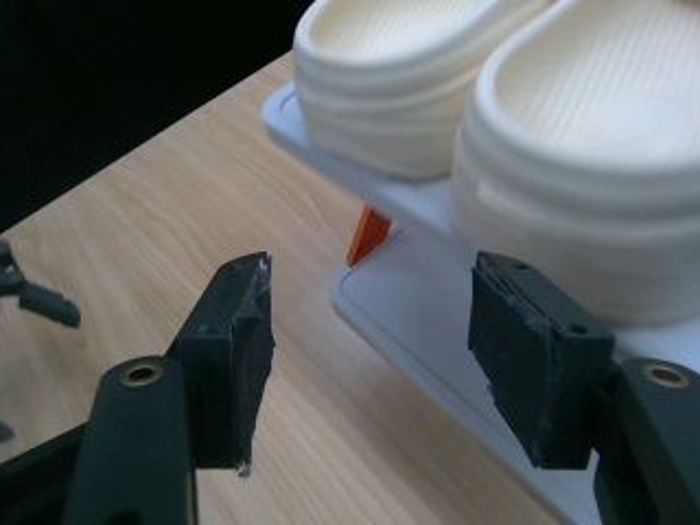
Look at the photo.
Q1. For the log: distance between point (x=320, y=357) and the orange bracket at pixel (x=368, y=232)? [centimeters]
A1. roughly 9.9 cm

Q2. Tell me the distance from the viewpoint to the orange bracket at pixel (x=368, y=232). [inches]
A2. roughly 14.3 in

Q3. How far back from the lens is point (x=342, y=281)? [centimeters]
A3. roughly 36.8 cm

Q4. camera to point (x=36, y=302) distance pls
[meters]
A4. roughly 0.296 m

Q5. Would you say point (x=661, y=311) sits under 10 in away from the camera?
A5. yes

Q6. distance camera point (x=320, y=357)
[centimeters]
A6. roughly 34.3 cm

